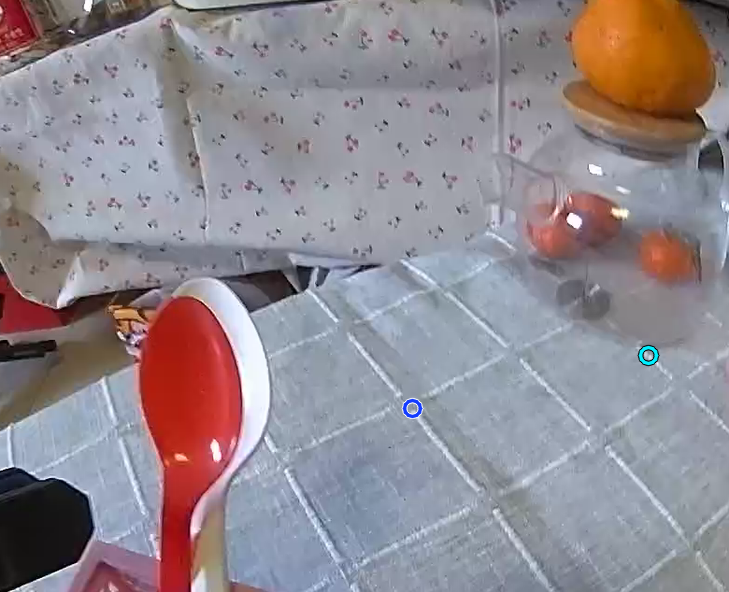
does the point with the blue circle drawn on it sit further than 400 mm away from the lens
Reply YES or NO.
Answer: NO
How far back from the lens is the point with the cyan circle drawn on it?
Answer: It's 309 mm away.
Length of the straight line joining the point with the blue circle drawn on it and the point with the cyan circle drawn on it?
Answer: That's roughly 146 mm.
